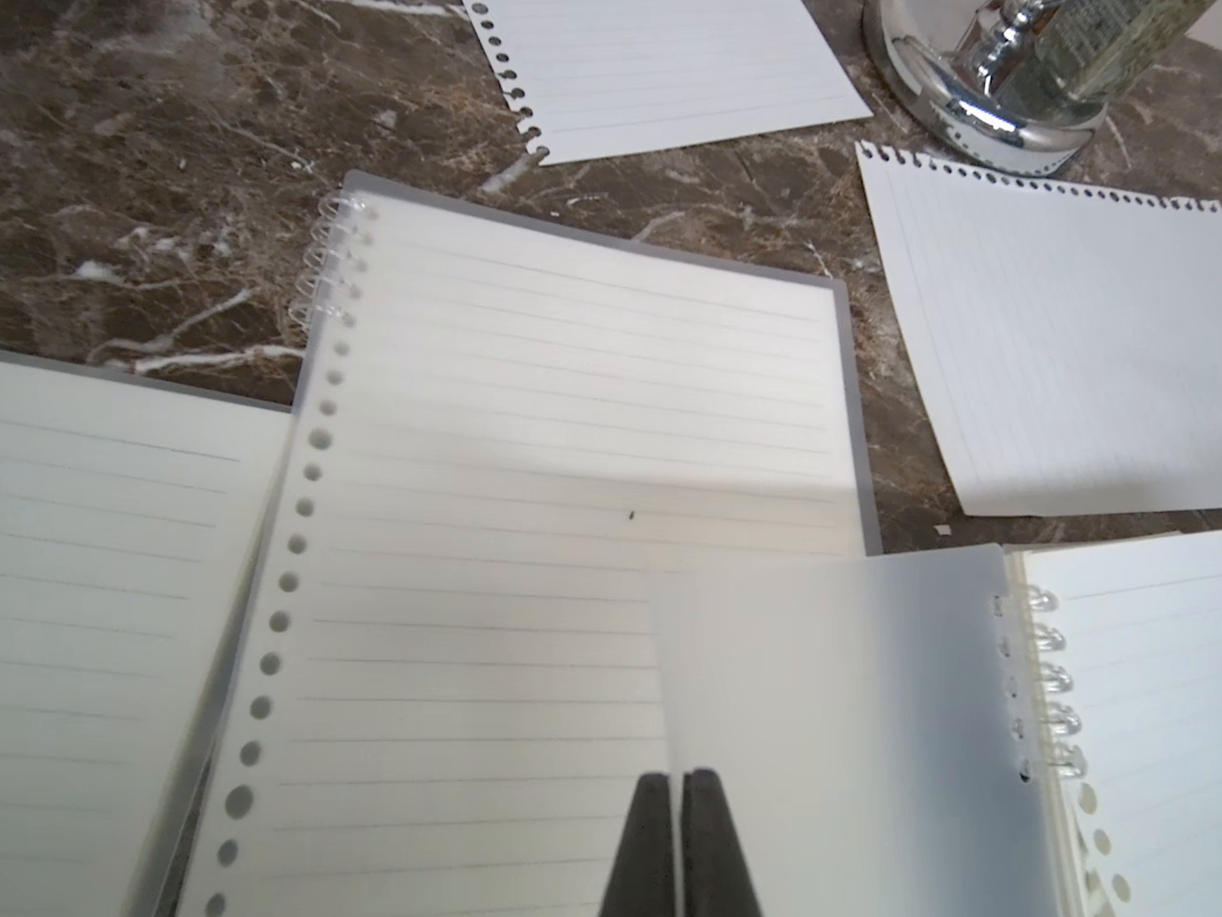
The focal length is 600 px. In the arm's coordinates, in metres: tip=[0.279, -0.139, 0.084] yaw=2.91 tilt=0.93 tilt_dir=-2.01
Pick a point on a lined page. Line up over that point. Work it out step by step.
Lined page: pixel (50, 504)
Where the gripper would land: (600, 787)
Error right in the picture ≈ -0.143 m
Error up in the picture ≈ 0.060 m
Picture right, in the arm's axes = (cos(yaw), sin(yaw)) = (cos(2.91), sin(2.91)) = (-0.973, 0.230)
Picture up, in the arm's axes = (-sin(yaw), cos(yaw)) = (-0.230, -0.973)
Move = error right · picture right + error up · picture up = -0.143 · (-0.973, 0.230) + 0.060 · (-0.230, -0.973) = (0.125, -0.091) m
Target = tip + move = (0.279, -0.139) + (0.125, -0.091) = (0.404, -0.230) m
Length of the move = √(0.125² + (-0.091)²) = 0.155 m
Lined up to begin with (within 0.02 m)? 0.155 ≥ 0.02, so no
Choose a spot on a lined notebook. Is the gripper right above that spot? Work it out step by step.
Lined notebook: pixel (652, 42)
Where the gripper would land: (600, 787)
Error right in the picture ≈ 0.009 m
Error up in the picture ≈ 0.290 m
Picture right, in the arm's axes = (cos(yaw), sin(yaw)) = (cos(2.91), sin(2.91)) = (-0.973, 0.230)
Picture up, in the arm's axes = (-sin(yaw), cos(yaw)) = (-0.230, -0.973)
Move = error right · picture right + error up · picture up = 0.009 · (-0.973, 0.230) + 0.290 · (-0.230, -0.973) = (-0.075, -0.280) m
Target = tip + move = (0.279, -0.139) + (-0.075, -0.280) = (0.204, -0.419) m
Length of the move = √((-0.075)² + (-0.280)²) = 0.290 m
Lined up (within 0.02 m)? 0.290 ≥ 0.02, so no
